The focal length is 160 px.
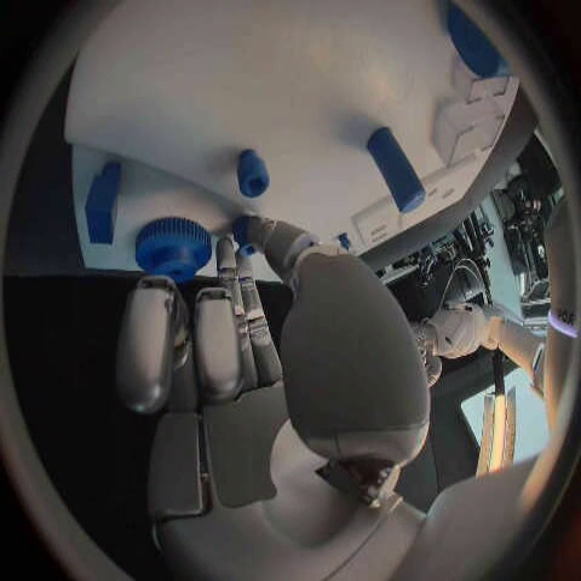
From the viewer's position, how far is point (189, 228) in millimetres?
97

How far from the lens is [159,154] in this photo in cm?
4.2

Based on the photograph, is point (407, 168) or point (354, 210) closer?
point (407, 168)

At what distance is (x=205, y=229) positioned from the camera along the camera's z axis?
0.110 meters

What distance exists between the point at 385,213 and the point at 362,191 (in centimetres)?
6.4

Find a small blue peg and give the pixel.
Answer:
[243,229]

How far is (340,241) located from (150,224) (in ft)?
0.665

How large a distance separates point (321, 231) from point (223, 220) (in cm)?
10.8

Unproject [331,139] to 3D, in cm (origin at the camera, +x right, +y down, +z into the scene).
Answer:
(2.2, -5.9, 6.5)

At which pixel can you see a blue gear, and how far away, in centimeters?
(173,246), 9.5 centimeters

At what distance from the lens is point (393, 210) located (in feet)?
0.529

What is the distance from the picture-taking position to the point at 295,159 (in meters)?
0.072

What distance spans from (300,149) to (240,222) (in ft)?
0.208

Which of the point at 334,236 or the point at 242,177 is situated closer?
the point at 242,177

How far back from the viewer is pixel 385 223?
7.44 inches

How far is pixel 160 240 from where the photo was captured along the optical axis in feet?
0.280

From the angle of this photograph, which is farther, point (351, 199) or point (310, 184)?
point (351, 199)

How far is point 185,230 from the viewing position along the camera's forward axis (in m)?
0.095

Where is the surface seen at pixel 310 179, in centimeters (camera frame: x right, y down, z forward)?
(1.5, -5.3, 8.9)
